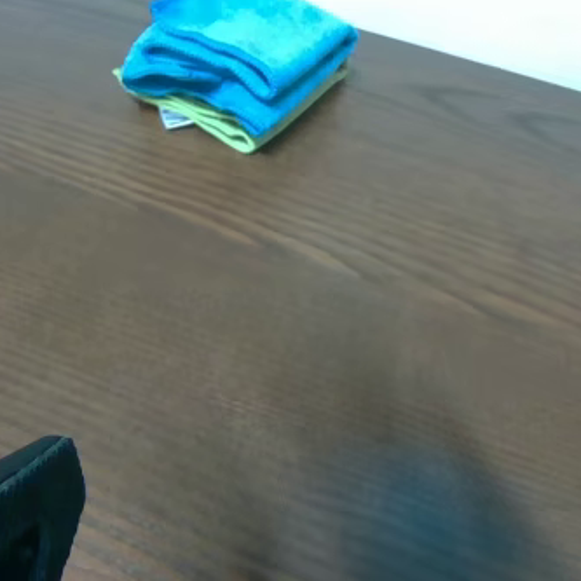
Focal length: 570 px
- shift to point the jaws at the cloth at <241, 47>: Left: 6 cm, up: 4 cm
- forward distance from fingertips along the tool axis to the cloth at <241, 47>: 30 cm
